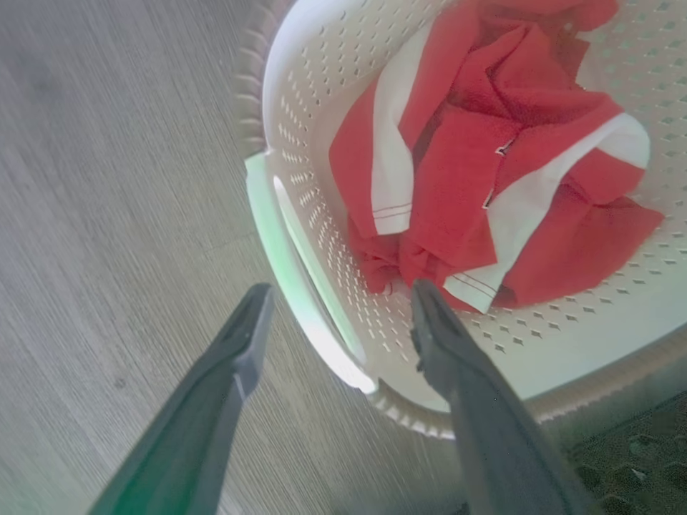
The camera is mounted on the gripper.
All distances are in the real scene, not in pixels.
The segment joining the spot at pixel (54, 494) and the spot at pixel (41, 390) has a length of 0.12 m.
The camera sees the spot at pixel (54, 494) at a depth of 0.35 m.
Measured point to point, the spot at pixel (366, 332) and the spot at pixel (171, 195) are 0.20 m apart.
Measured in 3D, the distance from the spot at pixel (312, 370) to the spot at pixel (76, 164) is 0.26 m.
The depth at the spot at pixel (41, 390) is 0.32 m.
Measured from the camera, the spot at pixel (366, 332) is 0.20 m away.
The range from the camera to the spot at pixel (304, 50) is 0.16 m.
